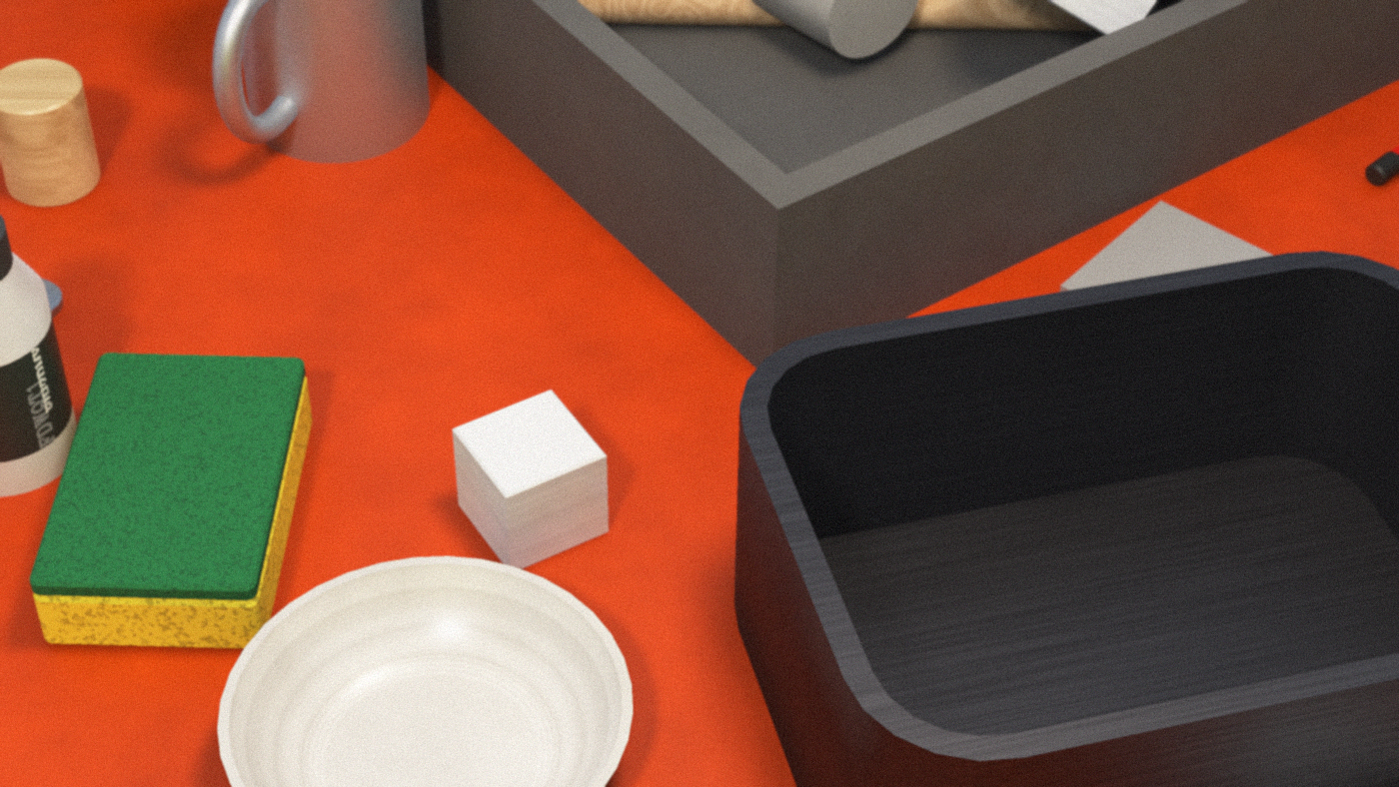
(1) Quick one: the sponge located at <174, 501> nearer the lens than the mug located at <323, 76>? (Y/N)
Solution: Y
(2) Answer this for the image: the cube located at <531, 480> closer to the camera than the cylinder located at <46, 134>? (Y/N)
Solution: Y
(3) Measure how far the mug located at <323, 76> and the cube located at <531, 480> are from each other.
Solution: Roughly 0.222 m in a straight line.
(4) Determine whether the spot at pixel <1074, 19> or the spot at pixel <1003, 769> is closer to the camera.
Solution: It looks like the spot at pixel <1003, 769> is nearer.
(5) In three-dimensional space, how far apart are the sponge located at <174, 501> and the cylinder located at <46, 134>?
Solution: About 0.195 m, straight-line.
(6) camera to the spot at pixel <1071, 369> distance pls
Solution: 0.740 m or so.
